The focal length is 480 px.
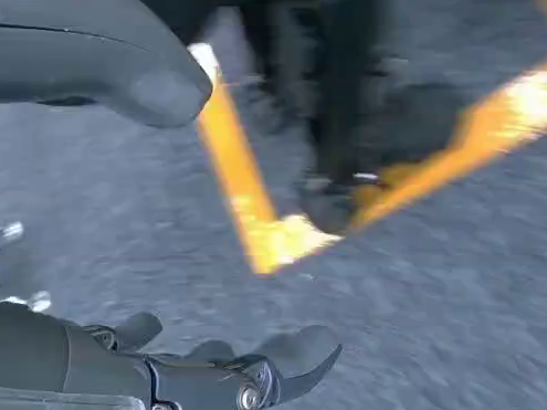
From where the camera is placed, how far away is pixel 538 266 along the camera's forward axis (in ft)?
2.050

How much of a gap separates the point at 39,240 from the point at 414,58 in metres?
0.835

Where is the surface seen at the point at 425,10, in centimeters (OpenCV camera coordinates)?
(21.2, -27.4, 71.3)

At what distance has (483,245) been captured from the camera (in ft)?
2.154

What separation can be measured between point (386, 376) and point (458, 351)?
0.103 m

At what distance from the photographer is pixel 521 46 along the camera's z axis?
65.4cm

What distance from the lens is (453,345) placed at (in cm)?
66.1

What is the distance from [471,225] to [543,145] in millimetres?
128

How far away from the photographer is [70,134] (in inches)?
39.61

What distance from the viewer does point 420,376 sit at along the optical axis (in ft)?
2.209

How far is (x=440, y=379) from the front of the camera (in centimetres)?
66.2

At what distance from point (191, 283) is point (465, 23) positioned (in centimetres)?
57.8

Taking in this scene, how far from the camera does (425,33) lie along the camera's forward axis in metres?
0.711

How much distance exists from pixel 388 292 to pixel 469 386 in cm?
15.5

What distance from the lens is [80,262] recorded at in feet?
3.145

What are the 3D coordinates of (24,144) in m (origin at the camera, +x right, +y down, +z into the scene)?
(-0.586, -0.145, 1.068)

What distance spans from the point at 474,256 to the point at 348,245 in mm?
169

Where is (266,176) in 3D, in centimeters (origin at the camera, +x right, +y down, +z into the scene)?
(-1.3, -4.7, 80.4)
